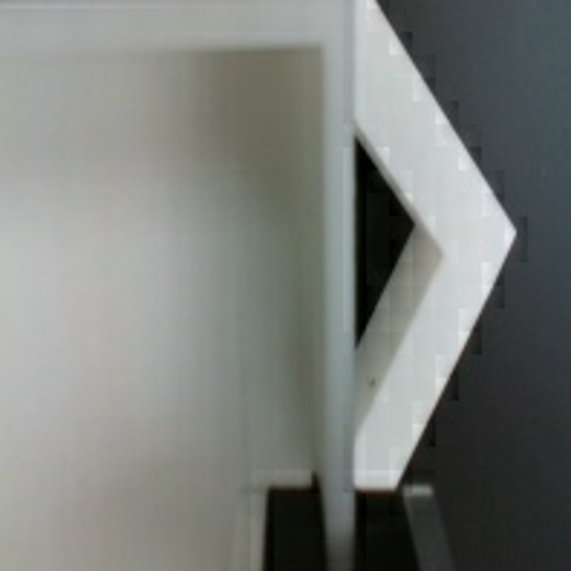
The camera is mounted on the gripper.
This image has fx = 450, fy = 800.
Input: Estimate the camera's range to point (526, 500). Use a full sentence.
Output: The distance between the camera and point (526, 500) comes out to 0.216 meters.
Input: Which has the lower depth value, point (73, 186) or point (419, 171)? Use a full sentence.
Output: Looking at point (73, 186) and point (419, 171), what sits nearer the lens is point (73, 186).
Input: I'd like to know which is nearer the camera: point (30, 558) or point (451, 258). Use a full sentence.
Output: Checking point (30, 558) against point (451, 258), the one with less depth is point (30, 558).
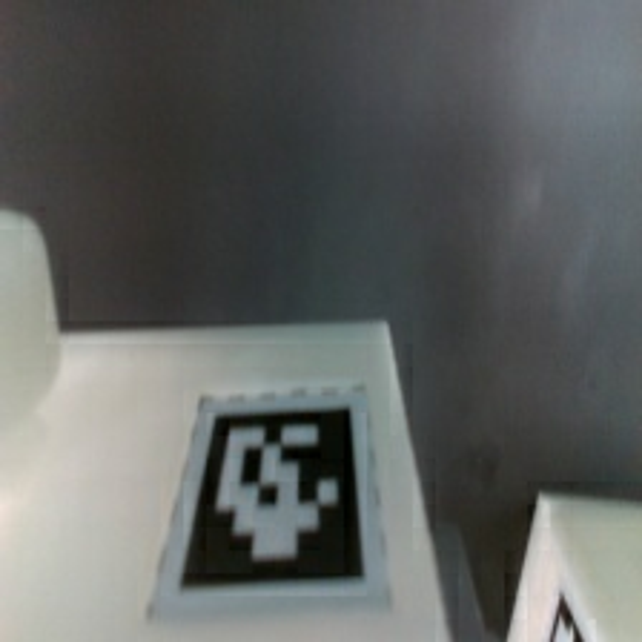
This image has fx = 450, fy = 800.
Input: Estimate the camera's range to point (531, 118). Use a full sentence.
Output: The distance between the camera and point (531, 118) comes out to 0.146 meters.
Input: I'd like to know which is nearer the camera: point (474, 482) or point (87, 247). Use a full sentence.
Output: Checking point (474, 482) against point (87, 247), the one with less depth is point (87, 247).
